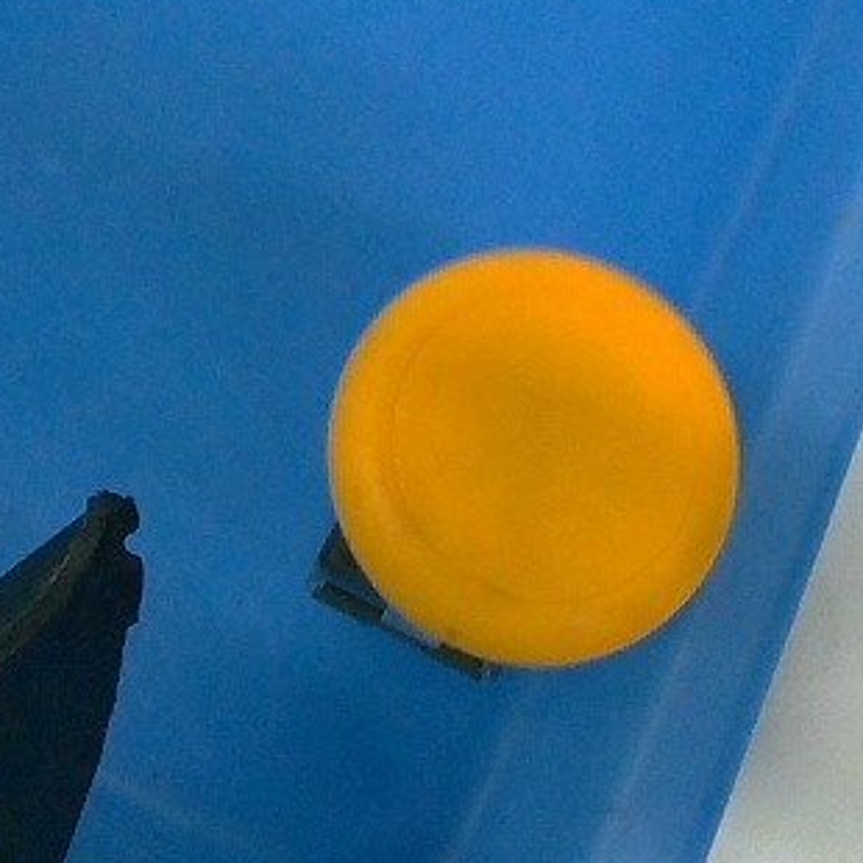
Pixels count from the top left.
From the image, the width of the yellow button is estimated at 3.8 cm.
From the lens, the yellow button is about 10.1 cm away.
